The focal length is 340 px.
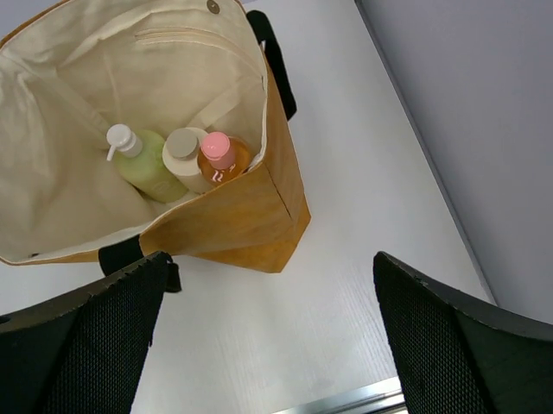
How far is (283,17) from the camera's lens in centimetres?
63.8

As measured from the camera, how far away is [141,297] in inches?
4.72

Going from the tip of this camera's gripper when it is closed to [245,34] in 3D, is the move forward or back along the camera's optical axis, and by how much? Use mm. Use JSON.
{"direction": "forward", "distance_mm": 142}

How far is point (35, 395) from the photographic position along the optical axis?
0.068 meters

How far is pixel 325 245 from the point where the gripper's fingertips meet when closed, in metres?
0.380

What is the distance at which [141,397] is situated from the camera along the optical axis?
48.1cm

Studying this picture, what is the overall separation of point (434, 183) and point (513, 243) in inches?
5.51

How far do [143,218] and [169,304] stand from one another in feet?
0.452

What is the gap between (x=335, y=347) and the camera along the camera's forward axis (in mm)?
480

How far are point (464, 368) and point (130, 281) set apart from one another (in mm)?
99

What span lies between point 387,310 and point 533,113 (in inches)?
13.80

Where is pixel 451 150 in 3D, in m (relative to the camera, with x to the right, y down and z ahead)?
(0.268, -0.091, 0.515)

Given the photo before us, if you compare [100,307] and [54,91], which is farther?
[54,91]

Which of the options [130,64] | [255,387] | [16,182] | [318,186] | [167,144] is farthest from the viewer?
[318,186]

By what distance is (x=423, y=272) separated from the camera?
49.7cm

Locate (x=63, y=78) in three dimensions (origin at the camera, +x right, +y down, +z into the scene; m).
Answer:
(-0.207, -0.129, 0.326)

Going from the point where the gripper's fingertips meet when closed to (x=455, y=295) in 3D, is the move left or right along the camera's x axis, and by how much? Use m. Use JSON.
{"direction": "right", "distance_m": 0.055}

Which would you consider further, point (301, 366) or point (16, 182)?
point (301, 366)

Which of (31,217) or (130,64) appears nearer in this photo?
(31,217)

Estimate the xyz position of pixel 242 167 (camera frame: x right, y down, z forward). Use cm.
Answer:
(-3.9, -4.8, 38.6)

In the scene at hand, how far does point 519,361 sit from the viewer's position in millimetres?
61

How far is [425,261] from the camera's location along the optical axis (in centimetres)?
50.1

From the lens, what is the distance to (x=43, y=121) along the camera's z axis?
12.84 inches

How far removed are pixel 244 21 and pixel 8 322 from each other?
0.273 meters

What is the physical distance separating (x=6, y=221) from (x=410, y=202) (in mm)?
501

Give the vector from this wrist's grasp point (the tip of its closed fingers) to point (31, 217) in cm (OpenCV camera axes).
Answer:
(-21.9, -1.3, 15.5)

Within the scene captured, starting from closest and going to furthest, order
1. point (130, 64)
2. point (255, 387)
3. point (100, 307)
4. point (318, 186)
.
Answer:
point (100, 307) < point (130, 64) < point (255, 387) < point (318, 186)
